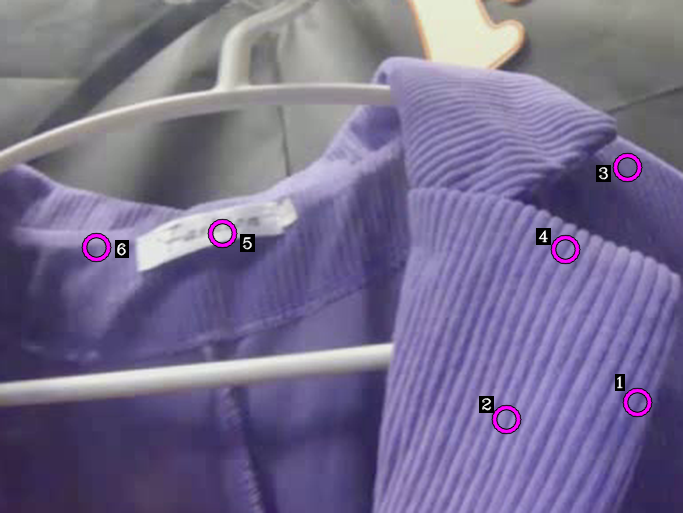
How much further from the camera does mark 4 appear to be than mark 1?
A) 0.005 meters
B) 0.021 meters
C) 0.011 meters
B
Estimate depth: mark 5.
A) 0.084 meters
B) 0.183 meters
B
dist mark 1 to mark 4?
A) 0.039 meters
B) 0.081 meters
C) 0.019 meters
A
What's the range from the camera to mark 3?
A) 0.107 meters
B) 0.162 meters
B
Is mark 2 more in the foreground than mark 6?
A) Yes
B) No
A
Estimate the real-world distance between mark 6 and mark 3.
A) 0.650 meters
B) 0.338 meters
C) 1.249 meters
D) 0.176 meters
D
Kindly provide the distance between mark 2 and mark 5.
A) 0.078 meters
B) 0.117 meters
B
